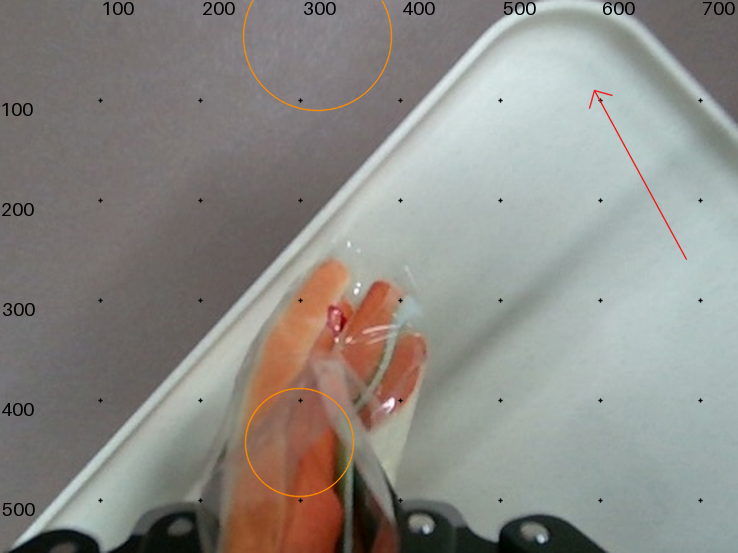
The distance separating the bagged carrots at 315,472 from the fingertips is 1.6 inches.
